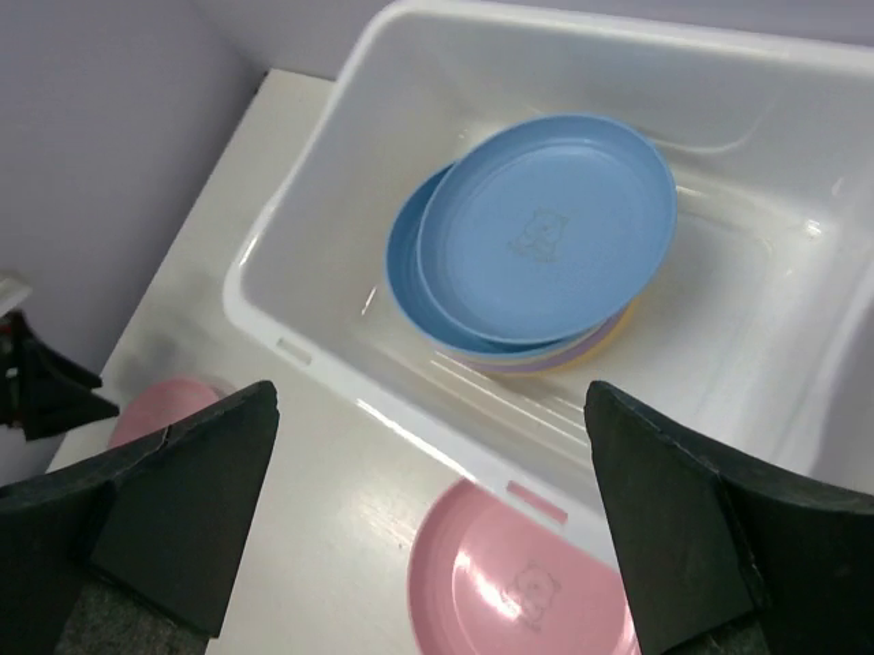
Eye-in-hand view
**Question:** How far is the bin at pixel [314, 348] in front of your fingers, counting only the gripper's forward direction? A rough figure will do. Don't use digits.
**Answer:** fifteen centimetres

**Question:** Please say if the bin at pixel [314, 348] is on the left or right of the tool.
**Answer:** left

